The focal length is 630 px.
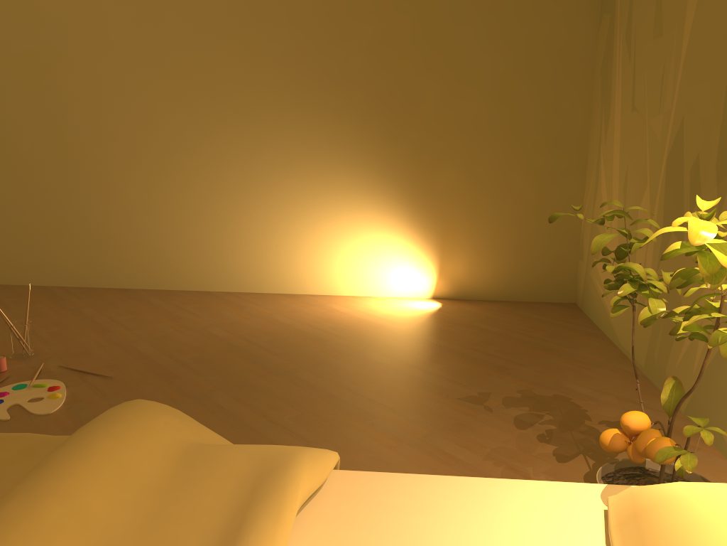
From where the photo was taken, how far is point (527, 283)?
3.90 meters

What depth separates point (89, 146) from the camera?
394 centimetres

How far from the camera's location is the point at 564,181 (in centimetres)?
376

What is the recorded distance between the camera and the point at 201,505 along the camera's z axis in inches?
38.6

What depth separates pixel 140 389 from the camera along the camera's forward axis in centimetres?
249

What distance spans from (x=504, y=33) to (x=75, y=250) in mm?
2990

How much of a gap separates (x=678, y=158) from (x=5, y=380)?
2.82m

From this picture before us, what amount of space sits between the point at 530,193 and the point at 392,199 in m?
0.83

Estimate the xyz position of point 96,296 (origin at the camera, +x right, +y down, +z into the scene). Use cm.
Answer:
(-165, 15, 390)

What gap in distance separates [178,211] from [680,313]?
11.0ft

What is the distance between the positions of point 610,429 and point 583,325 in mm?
2100

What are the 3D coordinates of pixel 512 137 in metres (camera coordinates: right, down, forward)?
(0.89, -0.80, 3.73)

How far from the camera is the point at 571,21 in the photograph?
3573mm

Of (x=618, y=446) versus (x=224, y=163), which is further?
(x=224, y=163)

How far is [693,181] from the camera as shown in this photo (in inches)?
90.5

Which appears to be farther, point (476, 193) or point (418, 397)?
point (476, 193)

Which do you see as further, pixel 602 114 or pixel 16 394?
pixel 602 114

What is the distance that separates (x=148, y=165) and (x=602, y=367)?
113 inches

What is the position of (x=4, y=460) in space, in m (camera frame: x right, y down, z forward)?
(-0.63, 0.33, 1.10)

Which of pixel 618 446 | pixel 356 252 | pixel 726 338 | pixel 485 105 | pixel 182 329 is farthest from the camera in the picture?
pixel 356 252

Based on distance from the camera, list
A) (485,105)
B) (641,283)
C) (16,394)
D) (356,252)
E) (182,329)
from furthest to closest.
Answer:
(356,252)
(485,105)
(182,329)
(16,394)
(641,283)

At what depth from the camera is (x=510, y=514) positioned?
1.03 meters

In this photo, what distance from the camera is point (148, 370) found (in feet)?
8.86
